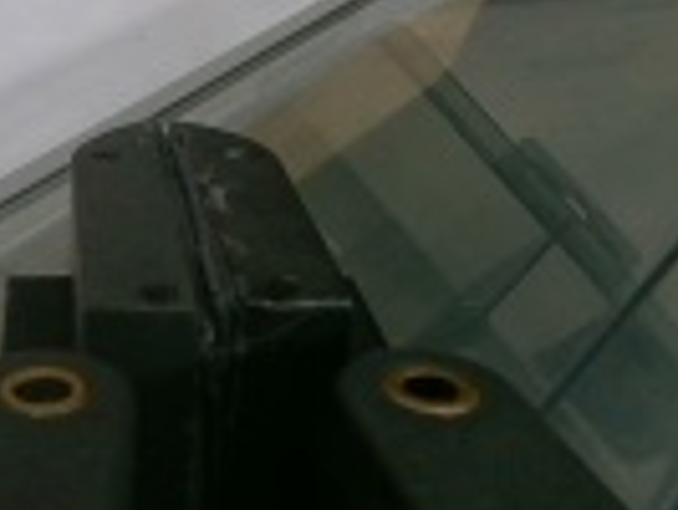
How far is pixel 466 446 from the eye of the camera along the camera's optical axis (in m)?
0.071

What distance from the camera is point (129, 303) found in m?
0.080

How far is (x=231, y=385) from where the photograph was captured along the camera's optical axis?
0.265ft

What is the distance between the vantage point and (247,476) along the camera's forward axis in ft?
0.273

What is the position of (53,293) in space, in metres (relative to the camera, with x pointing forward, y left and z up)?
(0.089, 0.023, -0.003)

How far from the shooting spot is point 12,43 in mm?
268

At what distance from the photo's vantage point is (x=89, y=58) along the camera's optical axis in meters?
0.279

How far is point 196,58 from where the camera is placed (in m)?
0.302

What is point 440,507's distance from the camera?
2.56 inches

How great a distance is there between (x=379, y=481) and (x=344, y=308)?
1.6 centimetres

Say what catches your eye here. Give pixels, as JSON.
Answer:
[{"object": "lid", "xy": [624, 104]}]

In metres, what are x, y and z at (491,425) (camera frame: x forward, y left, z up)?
(0.073, -0.009, -0.010)
